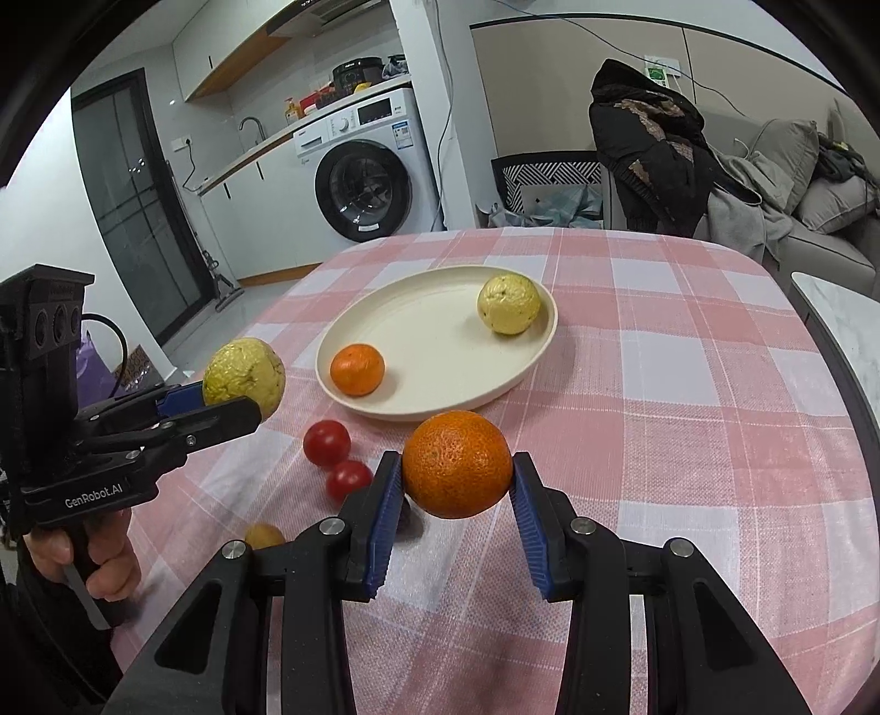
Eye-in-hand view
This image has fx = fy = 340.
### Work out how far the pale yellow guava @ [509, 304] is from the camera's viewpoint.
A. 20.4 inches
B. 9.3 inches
B.

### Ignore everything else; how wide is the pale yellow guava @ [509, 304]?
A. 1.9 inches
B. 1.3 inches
A.

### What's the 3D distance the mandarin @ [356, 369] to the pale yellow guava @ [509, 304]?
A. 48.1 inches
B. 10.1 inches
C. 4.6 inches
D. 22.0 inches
C.

